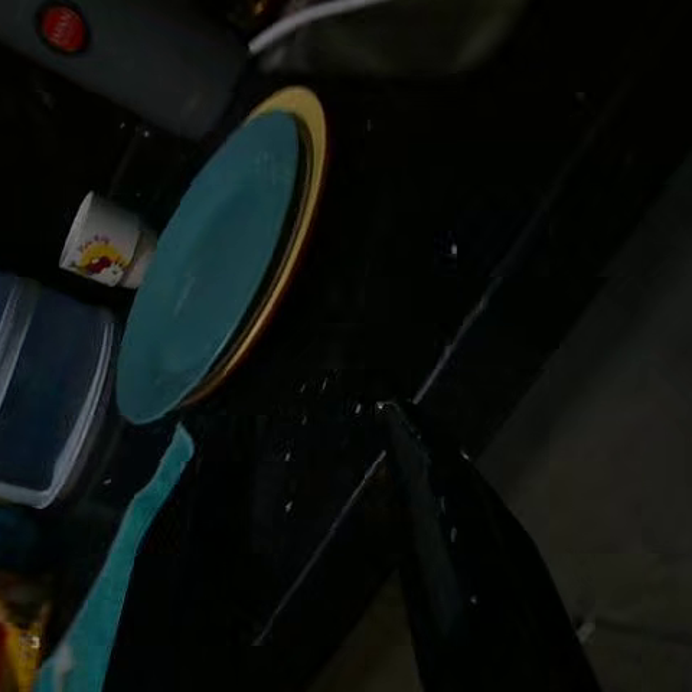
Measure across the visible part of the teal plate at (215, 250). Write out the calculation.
Real span ≈ 20.1 cm
Opposite edges: (131, 419), (285, 113)
Span in the image = √((285 − 131)² + (419 − 113)²) = 343 px
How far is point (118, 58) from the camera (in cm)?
50.4
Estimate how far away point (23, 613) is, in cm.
46.4
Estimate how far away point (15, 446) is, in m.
0.54
